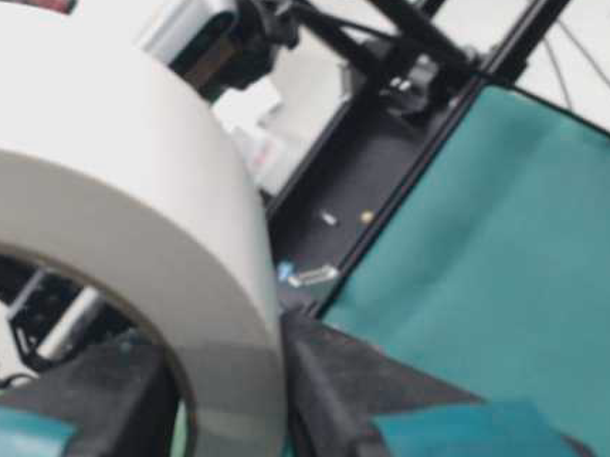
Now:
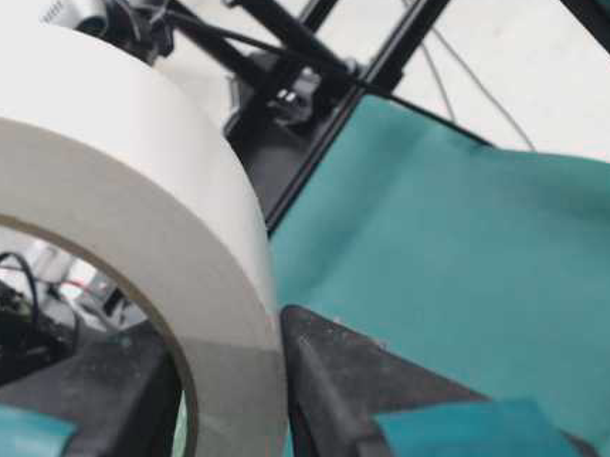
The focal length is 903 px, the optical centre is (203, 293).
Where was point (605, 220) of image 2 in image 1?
out of view
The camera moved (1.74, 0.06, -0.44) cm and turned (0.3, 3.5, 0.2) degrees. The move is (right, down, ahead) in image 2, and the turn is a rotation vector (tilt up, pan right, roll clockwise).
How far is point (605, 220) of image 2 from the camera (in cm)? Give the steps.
In image 1: out of view, so can't triangulate
Depth by eye ~ 34.7 cm
